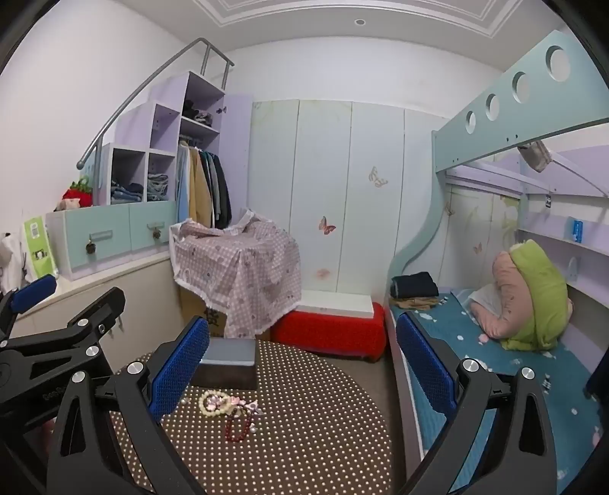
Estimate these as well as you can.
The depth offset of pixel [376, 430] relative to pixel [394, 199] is -1258 millimeters.
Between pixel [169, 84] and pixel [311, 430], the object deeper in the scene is pixel [169, 84].
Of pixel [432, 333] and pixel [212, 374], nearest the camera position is pixel [212, 374].
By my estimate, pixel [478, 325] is 1103 millimeters from the camera.
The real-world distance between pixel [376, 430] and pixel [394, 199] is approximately 1538 millimeters.
